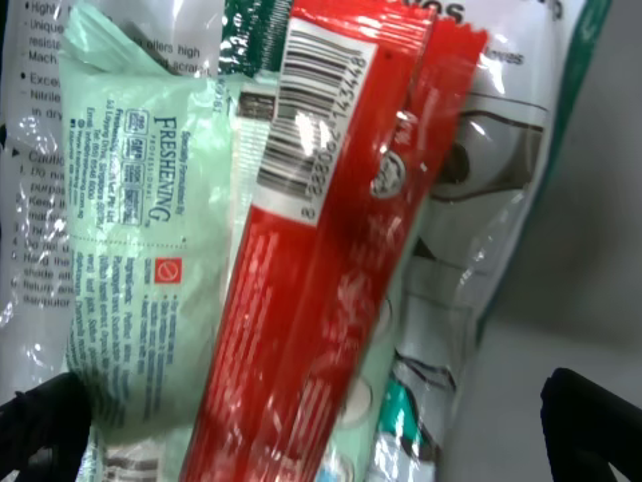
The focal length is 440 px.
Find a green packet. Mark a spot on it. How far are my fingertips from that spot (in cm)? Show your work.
Where the fingertips would meet: pixel (312, 395), depth ≈ 9.5 cm
Green packet: pixel (147, 129), depth ≈ 8.2 cm
Ahead = object depth - fingertip depth = 8.2 - 9.5 = -1.3 cm
Right of the fingertips ≈ -3.1 cm
Down from the fingertips ≈ -5.5 cm
Distance = √(ahead² + right² + down²) = √((-1.3)² + (-3.1)² + (-5.5)²) = 6.4 cm
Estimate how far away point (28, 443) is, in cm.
6.9
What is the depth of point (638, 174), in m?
0.10
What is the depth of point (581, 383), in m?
0.08
